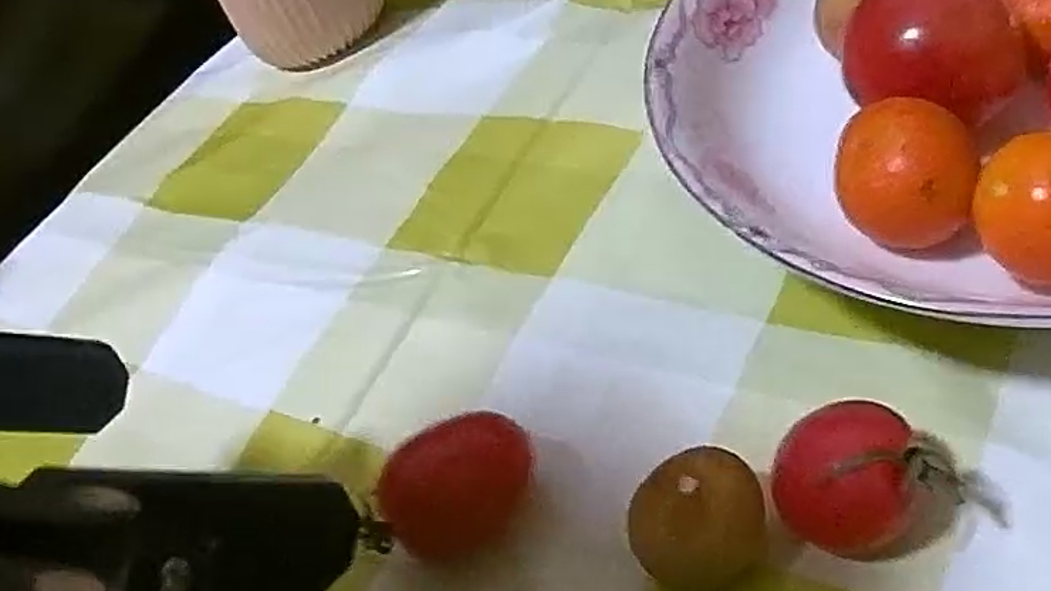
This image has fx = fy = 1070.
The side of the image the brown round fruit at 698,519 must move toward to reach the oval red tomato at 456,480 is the left.
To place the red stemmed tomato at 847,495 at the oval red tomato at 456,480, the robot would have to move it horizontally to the left in the image.
